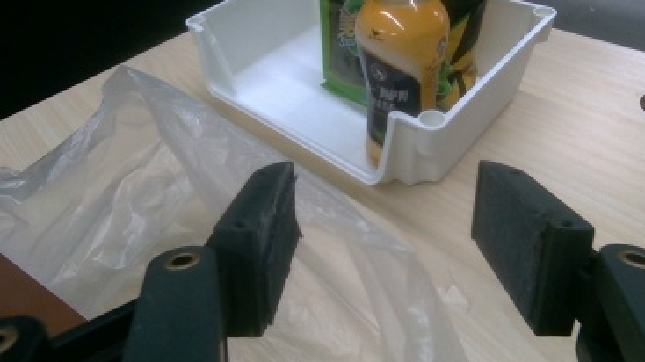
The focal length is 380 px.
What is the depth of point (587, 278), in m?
0.067
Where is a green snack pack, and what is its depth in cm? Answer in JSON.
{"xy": [341, 23], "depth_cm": 34.9}
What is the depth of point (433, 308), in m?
0.240
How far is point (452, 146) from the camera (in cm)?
28.2
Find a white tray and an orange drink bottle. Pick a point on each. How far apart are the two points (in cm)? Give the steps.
White tray: at (260, 65), depth ~ 45.4 cm
Orange drink bottle: at (401, 50), depth ~ 22.9 cm
Offset across the image ~ 14.5 cm
Depth offset = 45.4 - 22.9 = 22.5 cm
Distance = sqrt(offset across the image**2 + depth offset**2) = sqrt(14.5**2 + 22.5**2) = 26.8 cm
